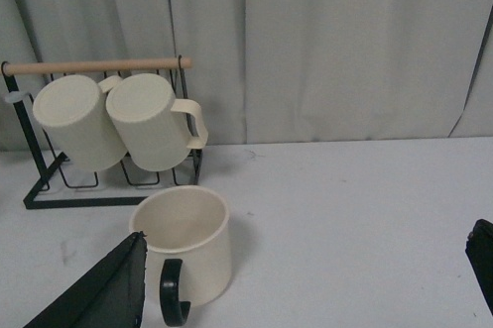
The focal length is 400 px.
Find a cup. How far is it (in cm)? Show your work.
Pixel: (183, 220)
Edges: (168, 188), (207, 302)
Apparent size = √((207 − 168)² + (302 − 188)²) = 120 px
True size ≈ 12.0 cm
Depth = focal length × true size ÷ apparent size = 400 × 12.0 ÷ 120 = 40.0 cm
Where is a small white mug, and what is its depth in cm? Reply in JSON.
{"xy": [145, 111], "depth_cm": 42.7}
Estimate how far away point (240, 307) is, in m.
0.39
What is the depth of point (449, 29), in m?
0.53
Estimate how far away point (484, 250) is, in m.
0.09
